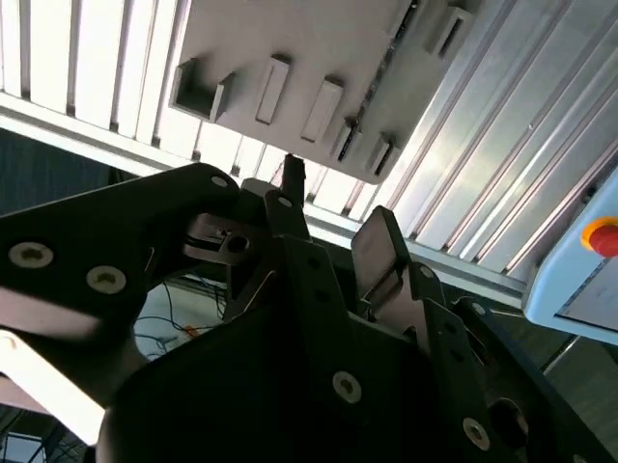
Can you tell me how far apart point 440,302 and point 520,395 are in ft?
0.10

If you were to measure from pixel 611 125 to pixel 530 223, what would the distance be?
0.11m

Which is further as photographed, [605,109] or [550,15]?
[605,109]

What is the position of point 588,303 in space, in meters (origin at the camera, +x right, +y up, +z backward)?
(0.301, -0.080, -0.405)

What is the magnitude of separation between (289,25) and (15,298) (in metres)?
0.30

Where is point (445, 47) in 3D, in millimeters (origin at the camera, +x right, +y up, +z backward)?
(104, 137, -287)

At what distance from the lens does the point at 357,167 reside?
0.36 m

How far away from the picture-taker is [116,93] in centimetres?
34.1

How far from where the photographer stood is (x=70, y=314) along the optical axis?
6.2cm

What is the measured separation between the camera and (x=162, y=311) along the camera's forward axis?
143.5cm

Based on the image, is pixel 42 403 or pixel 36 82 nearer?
pixel 42 403

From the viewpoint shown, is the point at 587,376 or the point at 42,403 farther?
the point at 587,376

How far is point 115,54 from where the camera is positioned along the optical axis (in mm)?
322

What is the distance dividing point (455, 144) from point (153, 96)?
0.913ft

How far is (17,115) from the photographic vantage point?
1.171 ft

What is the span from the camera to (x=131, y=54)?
1.055ft

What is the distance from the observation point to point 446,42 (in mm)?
288
